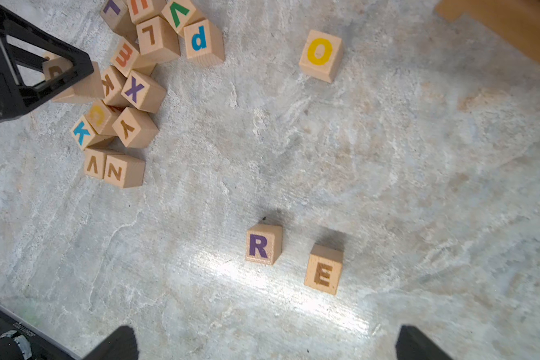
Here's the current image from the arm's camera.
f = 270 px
<question>Still short of the light-wood letter block seen at x=135, y=127 after the jaws advance 9.5 cm straight ahead? Return JSON.</question>
<answer>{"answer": true}</answer>
<question>Estimate the camera's range to the wooden block seen at x=322, y=53. Report lengths in cm. No need to be exact. Return JSON.</question>
<answer>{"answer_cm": 23}</answer>
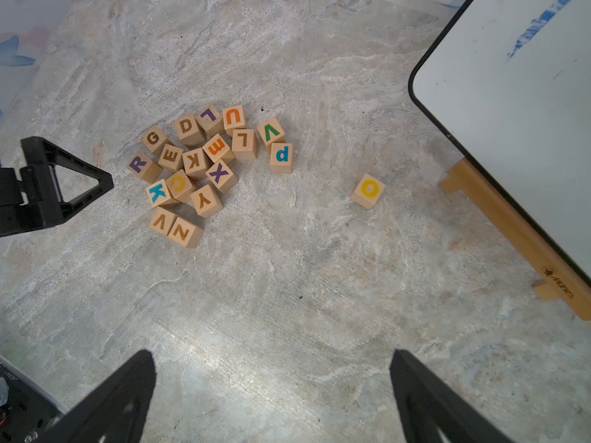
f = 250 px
<question>Still short of the light-wood letter block seen at x=205, y=199 after the jaws advance 44 cm straight ahead? Return JSON.</question>
<answer>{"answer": false}</answer>
<question>Estimate the camera's range to the wooden stand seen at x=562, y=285. Report lengths in cm. No need to be exact. Return JSON.</question>
<answer>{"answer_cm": 25}</answer>
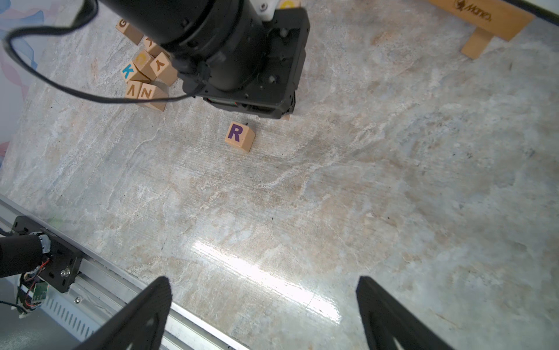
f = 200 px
<question>Still short of the wooden block seen at x=239, y=137 after the jaws advance 30 cm straight ahead? Return JSON.</question>
<answer>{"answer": false}</answer>
